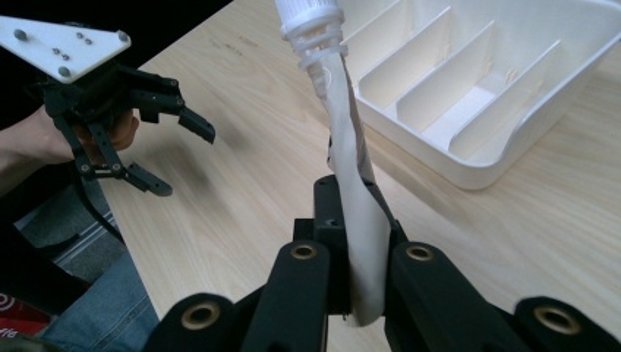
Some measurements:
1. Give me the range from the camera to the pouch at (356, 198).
It's about 79 millimeters away.
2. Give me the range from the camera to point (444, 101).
It's about 304 millimeters away.
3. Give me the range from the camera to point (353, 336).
It's about 235 millimeters away.
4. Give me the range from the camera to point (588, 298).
It's about 209 millimeters away.
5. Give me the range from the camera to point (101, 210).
It's about 1268 millimeters away.
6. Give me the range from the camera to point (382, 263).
It's about 77 millimeters away.
